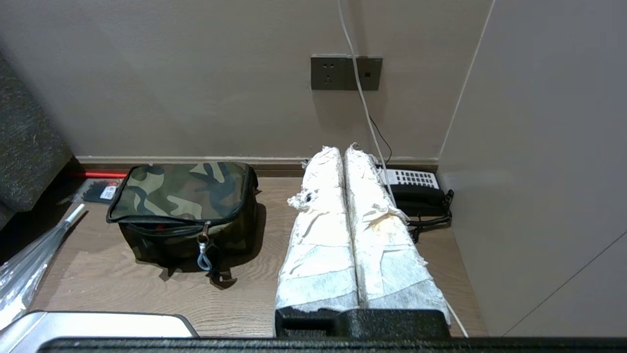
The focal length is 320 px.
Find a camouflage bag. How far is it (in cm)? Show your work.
Position in the image: (183, 205)
Edge pixels: (107, 214), (255, 218)
Size in the image = sqrt((255 - 107)**2 + (218 - 214)**2) = 148 px
Real size ~ 34.1 cm
Depth = focal length * real size / size in the image = 320 * 34.1 / 148 = 73.7 cm
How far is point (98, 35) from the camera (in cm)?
73.3
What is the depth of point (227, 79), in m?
0.81
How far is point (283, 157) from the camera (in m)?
1.01
